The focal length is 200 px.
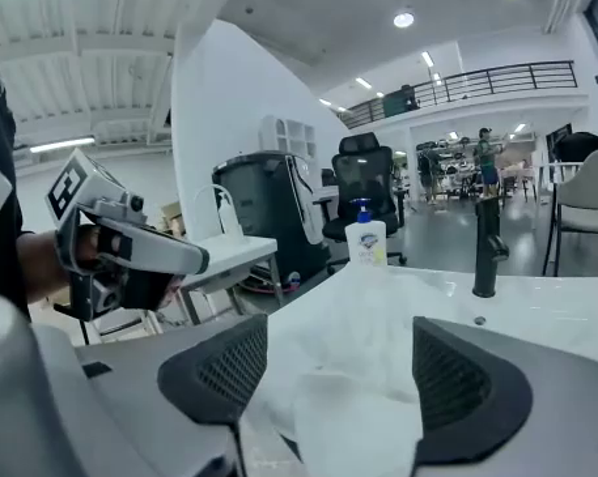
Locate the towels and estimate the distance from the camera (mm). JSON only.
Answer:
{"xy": [351, 309], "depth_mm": 361}

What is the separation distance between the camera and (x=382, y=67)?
4683 millimetres

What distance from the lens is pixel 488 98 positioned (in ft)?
9.601

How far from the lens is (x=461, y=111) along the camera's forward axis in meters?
3.645

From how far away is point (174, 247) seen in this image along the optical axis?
0.162 metres

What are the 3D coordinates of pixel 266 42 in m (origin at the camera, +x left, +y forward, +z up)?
(1.300, 4.488, 6.011)

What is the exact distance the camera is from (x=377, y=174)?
1467mm

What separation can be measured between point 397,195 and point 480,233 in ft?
3.530

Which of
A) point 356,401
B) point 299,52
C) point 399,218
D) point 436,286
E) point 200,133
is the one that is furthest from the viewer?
point 299,52

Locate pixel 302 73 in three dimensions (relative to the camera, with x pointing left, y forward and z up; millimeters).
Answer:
(78, 6066, 6237)

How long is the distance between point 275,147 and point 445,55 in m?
6.201

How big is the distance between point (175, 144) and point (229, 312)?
1.365 metres

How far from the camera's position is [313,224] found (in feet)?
5.503

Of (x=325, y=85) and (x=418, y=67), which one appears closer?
(x=418, y=67)

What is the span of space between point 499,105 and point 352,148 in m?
5.580

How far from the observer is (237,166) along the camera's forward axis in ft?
4.455

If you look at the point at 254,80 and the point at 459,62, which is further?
the point at 459,62

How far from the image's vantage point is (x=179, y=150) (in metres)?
1.344
